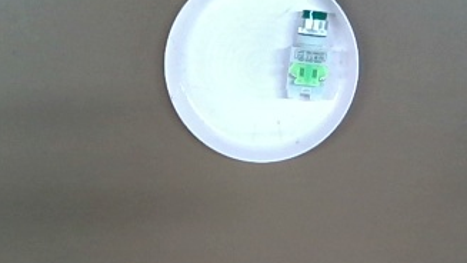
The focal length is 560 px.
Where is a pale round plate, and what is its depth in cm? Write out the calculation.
Pixel: (222, 77)
Edges: (164, 65), (359, 65)
Size in the image = 359 - 164 = 195 px
Actual size ≈ 18.7 cm
Depth = focal length * actual size / size in the image = 560 * 18.7 / 195 = 53.7 cm
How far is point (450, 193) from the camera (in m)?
0.573
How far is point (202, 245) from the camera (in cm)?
59.0
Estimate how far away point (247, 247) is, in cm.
59.0
